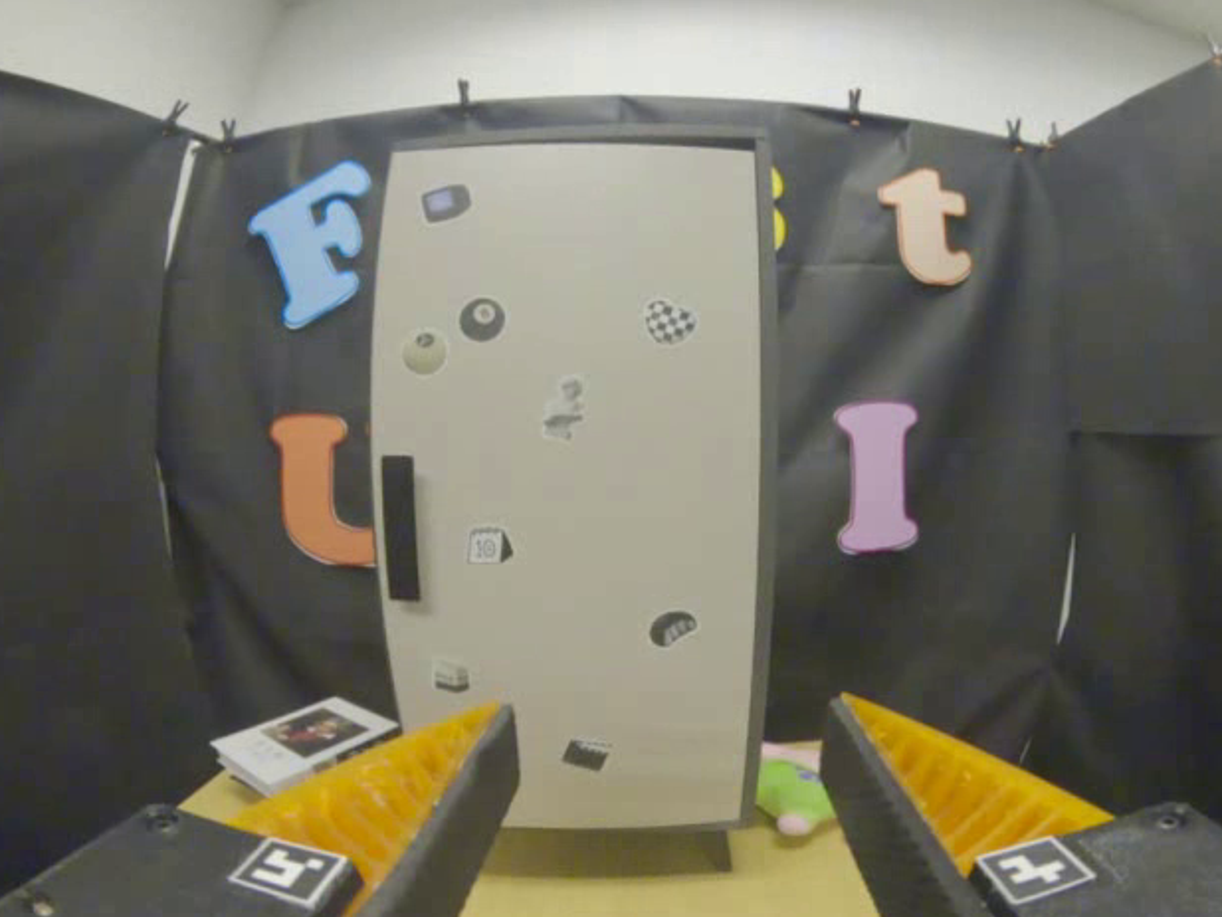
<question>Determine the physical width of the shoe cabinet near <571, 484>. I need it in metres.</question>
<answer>Around 0.394 metres, I'd say.</answer>
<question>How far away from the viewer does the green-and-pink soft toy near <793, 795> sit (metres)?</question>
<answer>Maybe 0.746 metres.</answer>
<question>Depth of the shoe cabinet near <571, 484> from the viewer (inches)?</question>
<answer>Roughly 24.1 inches.</answer>
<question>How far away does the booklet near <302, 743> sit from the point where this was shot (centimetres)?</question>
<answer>The camera is 73.3 centimetres from the booklet near <302, 743>.</answer>
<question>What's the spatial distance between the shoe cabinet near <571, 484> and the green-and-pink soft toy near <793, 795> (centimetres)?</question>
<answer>~55.3 centimetres</answer>
